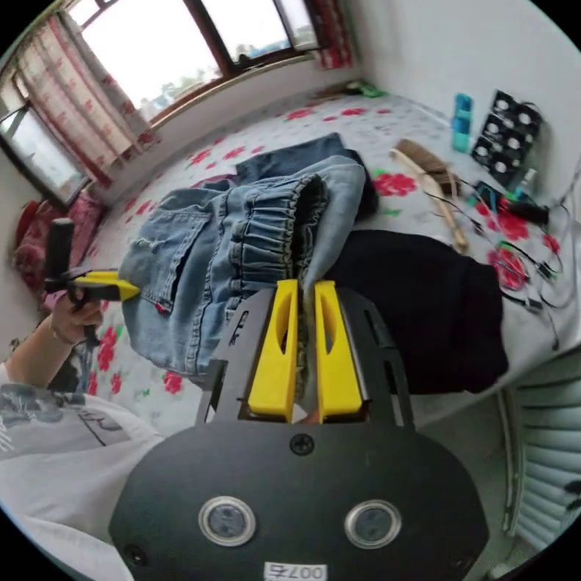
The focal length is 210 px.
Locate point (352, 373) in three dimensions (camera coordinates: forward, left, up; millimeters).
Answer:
(69, -22, -30)

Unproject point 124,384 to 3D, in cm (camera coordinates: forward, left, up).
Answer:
(49.2, 53.1, -30.2)

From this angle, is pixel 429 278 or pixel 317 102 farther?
pixel 317 102

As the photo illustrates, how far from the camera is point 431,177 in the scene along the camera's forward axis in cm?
43.8

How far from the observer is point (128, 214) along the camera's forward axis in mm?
1130

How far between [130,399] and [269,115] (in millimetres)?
1751

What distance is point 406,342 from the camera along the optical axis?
0.849 feet

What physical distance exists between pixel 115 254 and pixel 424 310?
137.7 cm

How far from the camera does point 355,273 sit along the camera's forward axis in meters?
0.337

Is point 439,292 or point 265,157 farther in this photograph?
point 265,157

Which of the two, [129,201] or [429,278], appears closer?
[429,278]

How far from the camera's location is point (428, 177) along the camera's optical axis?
1.440 ft

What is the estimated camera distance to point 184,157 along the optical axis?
4.146 ft

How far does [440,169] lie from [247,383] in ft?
2.254

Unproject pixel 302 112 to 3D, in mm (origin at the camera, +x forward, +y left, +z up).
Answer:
(1014, -73, 1124)

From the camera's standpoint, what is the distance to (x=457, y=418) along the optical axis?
0.246 meters

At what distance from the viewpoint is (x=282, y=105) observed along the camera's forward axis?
3.852ft

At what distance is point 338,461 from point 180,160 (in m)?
1.782

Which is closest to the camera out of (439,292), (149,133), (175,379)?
(439,292)

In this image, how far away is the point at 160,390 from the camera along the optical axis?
17.68 inches

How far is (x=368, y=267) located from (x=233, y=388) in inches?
12.40

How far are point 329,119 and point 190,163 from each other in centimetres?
91.0

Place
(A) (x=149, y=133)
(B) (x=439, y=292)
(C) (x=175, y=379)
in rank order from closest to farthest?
(B) (x=439, y=292), (C) (x=175, y=379), (A) (x=149, y=133)
